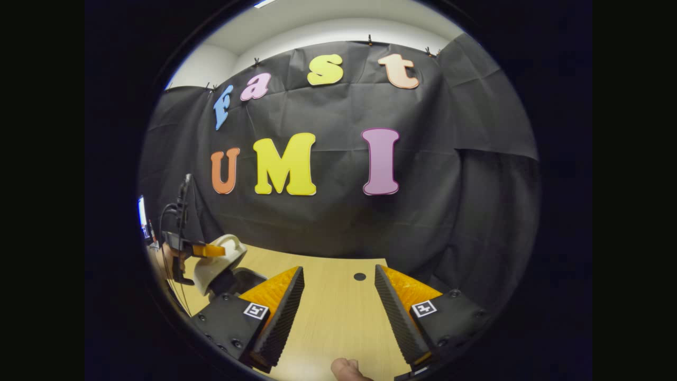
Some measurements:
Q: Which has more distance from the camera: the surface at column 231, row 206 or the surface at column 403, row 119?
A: The surface at column 231, row 206.
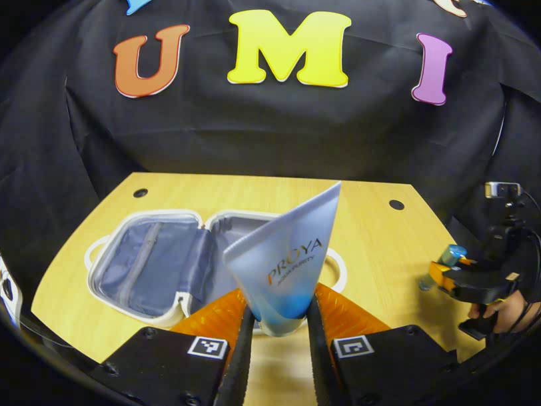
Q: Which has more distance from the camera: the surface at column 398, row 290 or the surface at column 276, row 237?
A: The surface at column 398, row 290.
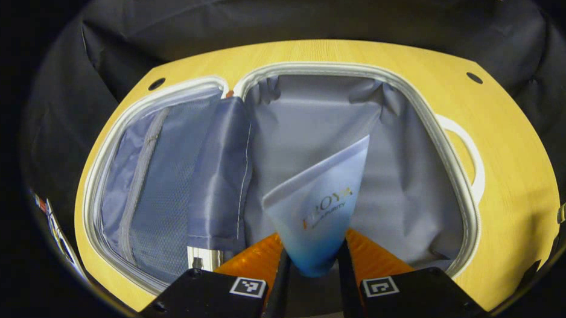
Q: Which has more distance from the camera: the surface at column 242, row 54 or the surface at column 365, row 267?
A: The surface at column 242, row 54.
